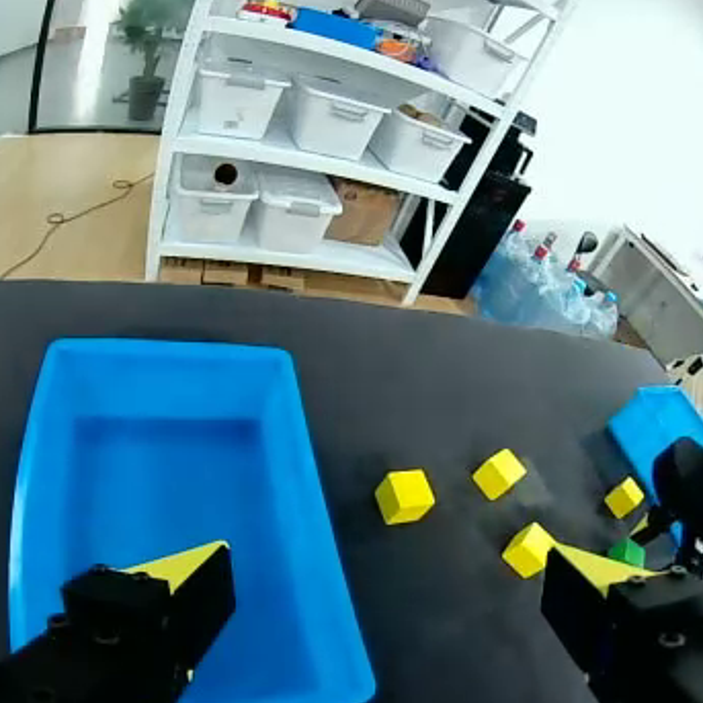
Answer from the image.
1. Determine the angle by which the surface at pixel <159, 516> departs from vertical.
around 90 degrees
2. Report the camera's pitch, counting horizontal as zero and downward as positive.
around 39 degrees
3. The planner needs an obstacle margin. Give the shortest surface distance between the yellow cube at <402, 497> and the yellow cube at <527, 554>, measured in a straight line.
around 3.1 inches
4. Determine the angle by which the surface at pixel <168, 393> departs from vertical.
around 3 degrees
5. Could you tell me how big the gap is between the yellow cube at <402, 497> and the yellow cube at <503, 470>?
around 2.8 inches
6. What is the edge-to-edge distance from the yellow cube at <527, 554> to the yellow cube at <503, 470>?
around 1.6 inches
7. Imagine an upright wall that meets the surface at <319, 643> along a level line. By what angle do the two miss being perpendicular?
around 84 degrees
